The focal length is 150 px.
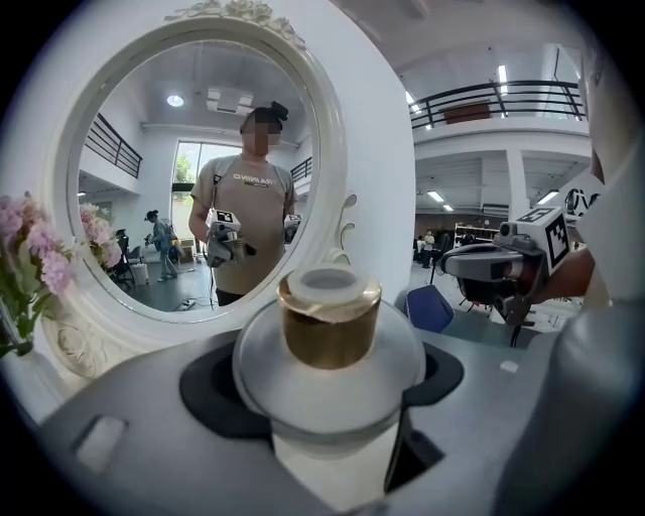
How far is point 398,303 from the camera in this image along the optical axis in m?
0.75

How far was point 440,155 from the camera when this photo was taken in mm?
1797

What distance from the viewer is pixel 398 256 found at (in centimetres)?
64.9

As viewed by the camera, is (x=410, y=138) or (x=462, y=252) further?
(x=410, y=138)

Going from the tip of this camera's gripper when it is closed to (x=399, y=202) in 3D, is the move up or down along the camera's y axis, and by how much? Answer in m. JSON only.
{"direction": "up", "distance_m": 0.285}

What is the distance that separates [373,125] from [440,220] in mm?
5839

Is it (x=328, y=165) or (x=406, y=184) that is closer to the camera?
(x=328, y=165)

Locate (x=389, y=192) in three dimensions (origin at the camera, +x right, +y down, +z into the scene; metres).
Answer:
(0.234, -0.234, 0.510)

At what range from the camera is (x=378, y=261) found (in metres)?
0.52

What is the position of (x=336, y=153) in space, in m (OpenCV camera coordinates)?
(0.020, -0.194, 0.253)

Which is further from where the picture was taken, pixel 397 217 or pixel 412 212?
pixel 412 212

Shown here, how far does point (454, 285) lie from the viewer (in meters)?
3.28

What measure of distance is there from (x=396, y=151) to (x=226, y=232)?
67.7 centimetres

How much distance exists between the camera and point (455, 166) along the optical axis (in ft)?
7.02

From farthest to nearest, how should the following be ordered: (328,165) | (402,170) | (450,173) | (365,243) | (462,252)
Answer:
(450,173)
(402,170)
(365,243)
(328,165)
(462,252)

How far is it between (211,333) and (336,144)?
39.2cm

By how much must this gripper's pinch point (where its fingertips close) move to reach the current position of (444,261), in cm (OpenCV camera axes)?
(14.1, -4.7, 5.2)

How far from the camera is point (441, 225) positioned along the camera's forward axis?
15.025 feet

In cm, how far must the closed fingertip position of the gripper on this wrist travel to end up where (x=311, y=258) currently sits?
16.6

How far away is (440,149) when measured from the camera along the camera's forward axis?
1.76 metres

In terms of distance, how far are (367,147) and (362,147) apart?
0.03 m

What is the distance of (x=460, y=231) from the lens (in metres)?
4.19

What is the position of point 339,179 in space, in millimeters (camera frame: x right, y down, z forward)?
(26, -146, 270)

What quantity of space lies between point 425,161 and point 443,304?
8.791 ft

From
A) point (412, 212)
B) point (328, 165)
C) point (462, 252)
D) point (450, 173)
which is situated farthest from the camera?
point (450, 173)

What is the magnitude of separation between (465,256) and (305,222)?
0.25m

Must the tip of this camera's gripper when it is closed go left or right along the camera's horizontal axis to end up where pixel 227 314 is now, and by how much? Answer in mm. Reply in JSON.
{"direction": "left", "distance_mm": 167}
